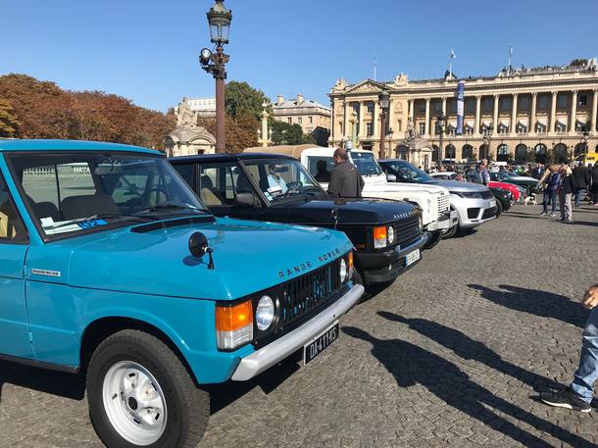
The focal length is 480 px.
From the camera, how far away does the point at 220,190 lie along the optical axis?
6348 millimetres

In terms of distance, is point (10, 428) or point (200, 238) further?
point (10, 428)

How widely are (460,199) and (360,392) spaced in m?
9.14

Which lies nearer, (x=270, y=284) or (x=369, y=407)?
(x=270, y=284)

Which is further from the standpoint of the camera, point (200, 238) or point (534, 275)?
point (534, 275)

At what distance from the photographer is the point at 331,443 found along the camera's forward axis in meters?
3.29

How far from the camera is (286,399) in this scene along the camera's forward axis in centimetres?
397

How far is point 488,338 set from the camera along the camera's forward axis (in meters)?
5.29

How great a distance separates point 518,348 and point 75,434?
13.8 ft

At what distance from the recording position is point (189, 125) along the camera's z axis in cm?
4241

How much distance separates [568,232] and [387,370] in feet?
37.1

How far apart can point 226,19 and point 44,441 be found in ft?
30.7

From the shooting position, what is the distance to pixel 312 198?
22.1 feet

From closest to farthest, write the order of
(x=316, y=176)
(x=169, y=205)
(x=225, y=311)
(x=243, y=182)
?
(x=225, y=311), (x=169, y=205), (x=243, y=182), (x=316, y=176)

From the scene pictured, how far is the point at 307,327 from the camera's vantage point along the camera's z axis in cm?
332

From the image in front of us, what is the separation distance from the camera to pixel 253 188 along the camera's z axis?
6160 mm

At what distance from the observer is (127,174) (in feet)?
14.3

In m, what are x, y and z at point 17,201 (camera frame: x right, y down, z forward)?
(-2.01, -0.16, 3.42)

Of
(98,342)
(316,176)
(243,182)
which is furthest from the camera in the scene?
(316,176)

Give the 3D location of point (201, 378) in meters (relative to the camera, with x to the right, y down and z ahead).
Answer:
(-0.57, 0.91, 2.82)

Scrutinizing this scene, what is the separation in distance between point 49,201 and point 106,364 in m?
1.37

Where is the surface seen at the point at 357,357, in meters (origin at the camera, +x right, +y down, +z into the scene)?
(0.58, 1.33, 4.78)

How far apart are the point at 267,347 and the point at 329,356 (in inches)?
78.9
